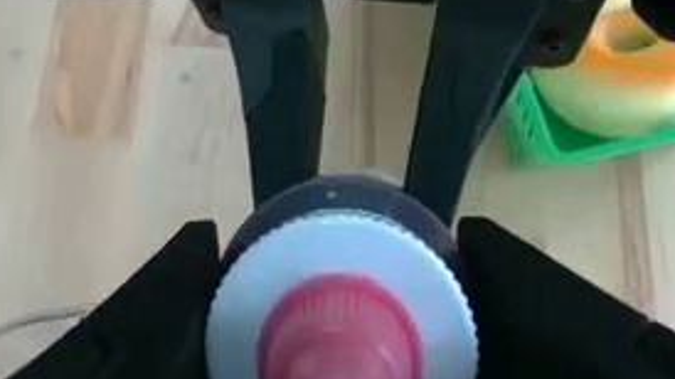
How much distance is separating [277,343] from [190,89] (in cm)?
28.0

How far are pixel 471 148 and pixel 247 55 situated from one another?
1.76 inches

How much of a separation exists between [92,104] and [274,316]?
0.282m

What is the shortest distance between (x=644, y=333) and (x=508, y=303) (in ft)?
0.045

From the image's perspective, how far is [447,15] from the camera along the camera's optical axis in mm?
146

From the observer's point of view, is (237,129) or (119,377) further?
(237,129)

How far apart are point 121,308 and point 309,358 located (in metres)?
0.019

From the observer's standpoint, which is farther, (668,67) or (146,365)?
(668,67)

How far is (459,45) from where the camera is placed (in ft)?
0.478

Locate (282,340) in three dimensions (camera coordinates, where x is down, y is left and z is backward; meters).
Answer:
(0.014, 0.006, -0.078)

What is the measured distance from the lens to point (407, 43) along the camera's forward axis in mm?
362

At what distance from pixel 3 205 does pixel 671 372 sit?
302mm

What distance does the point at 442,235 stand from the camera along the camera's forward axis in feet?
0.296

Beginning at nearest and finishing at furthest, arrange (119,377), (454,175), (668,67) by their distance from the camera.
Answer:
(119,377) → (454,175) → (668,67)

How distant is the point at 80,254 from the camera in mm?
320

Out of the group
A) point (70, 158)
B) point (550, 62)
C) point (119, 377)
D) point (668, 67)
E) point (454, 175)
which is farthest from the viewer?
point (70, 158)

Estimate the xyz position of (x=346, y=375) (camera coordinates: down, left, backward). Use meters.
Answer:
(0.017, -0.001, -0.075)

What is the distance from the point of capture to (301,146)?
148 millimetres

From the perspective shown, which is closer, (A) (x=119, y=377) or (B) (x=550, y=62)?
(A) (x=119, y=377)

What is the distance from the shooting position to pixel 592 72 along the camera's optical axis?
0.315 meters

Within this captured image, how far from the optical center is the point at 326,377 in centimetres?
7.5

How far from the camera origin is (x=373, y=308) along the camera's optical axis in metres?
0.078

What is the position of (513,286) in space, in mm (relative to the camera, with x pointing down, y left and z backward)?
(10, -18, -86)
